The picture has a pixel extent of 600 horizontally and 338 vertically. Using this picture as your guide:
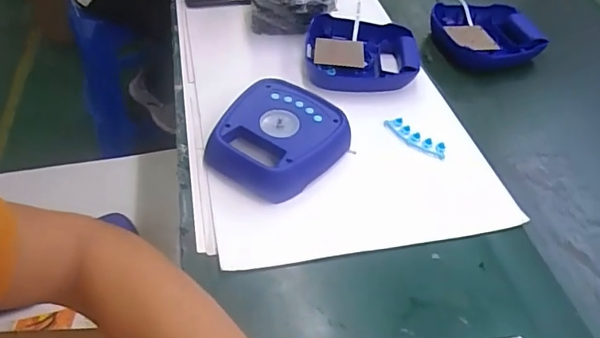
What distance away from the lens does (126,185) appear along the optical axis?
1106mm

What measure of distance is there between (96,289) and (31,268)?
0.054m

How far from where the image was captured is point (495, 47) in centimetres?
83.7

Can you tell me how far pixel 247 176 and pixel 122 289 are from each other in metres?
0.234

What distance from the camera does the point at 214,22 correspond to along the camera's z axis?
2.714 feet

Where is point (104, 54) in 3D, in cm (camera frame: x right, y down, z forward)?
(-55.9, -32.8, 128.4)

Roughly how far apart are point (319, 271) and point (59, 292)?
0.860 ft

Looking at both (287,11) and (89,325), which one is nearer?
(287,11)

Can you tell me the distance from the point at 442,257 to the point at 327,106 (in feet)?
0.788

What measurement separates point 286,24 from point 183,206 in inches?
15.45

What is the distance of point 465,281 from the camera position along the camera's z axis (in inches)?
21.04

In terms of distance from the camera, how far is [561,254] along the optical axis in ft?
1.869

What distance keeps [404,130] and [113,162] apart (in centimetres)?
73.6

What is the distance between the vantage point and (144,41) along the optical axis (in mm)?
1163

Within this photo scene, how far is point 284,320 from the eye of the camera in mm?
487

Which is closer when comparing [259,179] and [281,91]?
[259,179]

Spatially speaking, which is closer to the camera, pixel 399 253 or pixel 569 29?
pixel 399 253

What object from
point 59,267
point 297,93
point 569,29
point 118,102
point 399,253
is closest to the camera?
point 59,267

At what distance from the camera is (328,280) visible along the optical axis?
519 millimetres

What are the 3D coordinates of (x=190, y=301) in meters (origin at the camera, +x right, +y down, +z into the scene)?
(-0.088, 0.104, 0.375)

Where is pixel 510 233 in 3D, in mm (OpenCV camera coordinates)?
(246, 74, 569)

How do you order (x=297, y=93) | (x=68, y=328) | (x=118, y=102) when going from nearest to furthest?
(x=297, y=93)
(x=68, y=328)
(x=118, y=102)

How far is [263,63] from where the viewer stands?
2.676 ft
